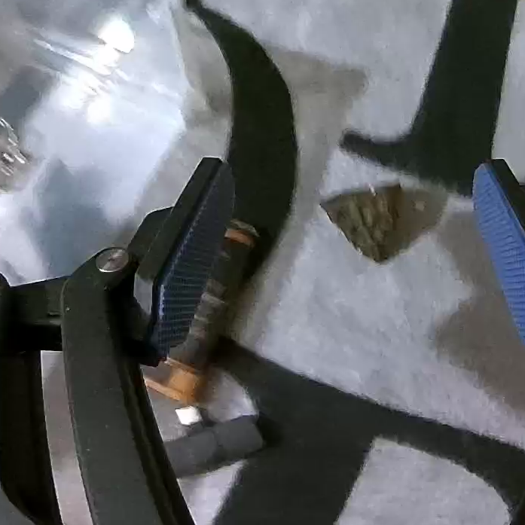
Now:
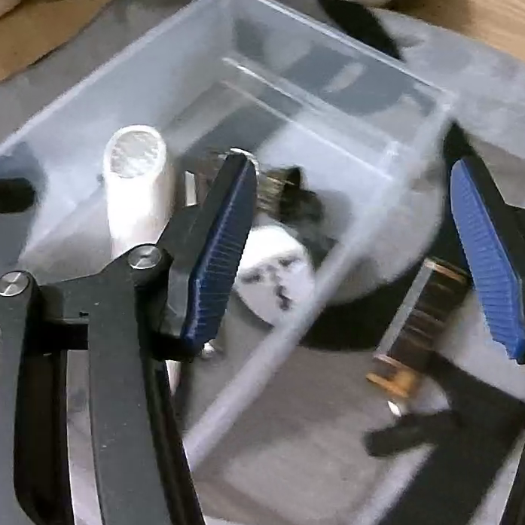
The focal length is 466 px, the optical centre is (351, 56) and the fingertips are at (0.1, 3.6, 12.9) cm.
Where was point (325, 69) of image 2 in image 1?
[87, 12]
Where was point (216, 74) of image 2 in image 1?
out of view
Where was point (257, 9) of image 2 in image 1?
out of view
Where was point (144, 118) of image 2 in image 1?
out of view
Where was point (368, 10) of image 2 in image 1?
out of view
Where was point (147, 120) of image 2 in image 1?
out of view
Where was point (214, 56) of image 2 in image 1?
out of view
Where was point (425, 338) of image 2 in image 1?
[202, 323]
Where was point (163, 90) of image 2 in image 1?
out of view
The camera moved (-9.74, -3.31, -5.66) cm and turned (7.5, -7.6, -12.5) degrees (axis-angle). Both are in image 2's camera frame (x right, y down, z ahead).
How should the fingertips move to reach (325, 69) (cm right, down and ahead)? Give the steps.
Same point in image 1: (87, 12)
Lens distortion: too large to triangulate
Depth ≈ 28.0 cm
Right of the camera = (x − centre x) × depth ÷ focal length = (325 − 351) × 28.0 ÷ 466 = -1.6 cm
Down from the camera = (y − centre y) × depth ÷ focal length = (69 − 56) × 28.0 ÷ 466 = 0.8 cm
Offset = (right, down, depth) − fingertips = (-1.6, 0.8, 28.0) − (0.1, 3.6, 12.9) = (-1.7, -2.8, 15.1) cm
Between the fingers? no
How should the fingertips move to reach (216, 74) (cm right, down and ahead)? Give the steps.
Same point in image 1: out of view, so can't triangulate
Depth ≈ 32.1 cm
Right of the camera ≈ -9.6 cm
Down from the camera ≈ 1.3 cm
Offset = (right, down, depth) − fingertips = (-9.6, 1.3, 32.1) − (0.1, 3.6, 12.9) = (-9.7, -2.3, 19.2) cm
Between the fingers? no
